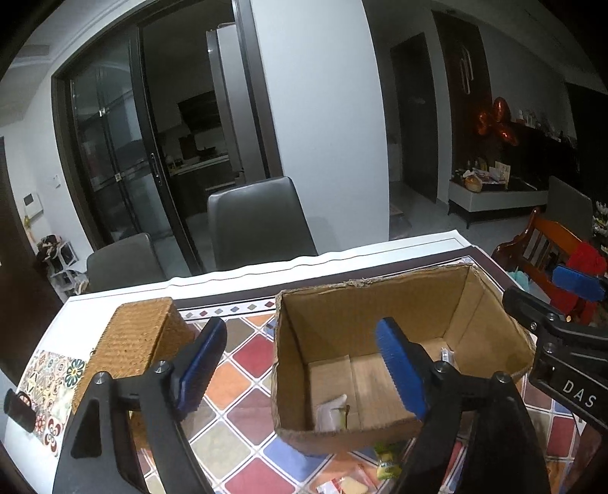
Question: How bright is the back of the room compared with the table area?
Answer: Darker than the table area.

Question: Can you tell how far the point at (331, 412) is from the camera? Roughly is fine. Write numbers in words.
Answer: Twenty-four centimetres

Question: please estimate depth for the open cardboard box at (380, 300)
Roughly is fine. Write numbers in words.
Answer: Twenty-five centimetres

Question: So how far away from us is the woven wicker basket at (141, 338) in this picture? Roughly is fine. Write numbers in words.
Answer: Twenty-nine centimetres

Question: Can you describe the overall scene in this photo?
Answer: A robot's black arms with blue-tipped grippers reach over a dining table that holds an open cardboard box, a woven basket and a few small packets. Dark grey chairs stand around the table. Behind it are glass sliding doors, a pale wall and a dim room with a low cabinet.

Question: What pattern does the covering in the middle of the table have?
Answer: It has a tile-like pattern of diamonds in colours such as red, orange, blue and beige.

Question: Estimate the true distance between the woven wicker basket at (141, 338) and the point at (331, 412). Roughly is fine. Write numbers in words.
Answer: Thirty centimetres

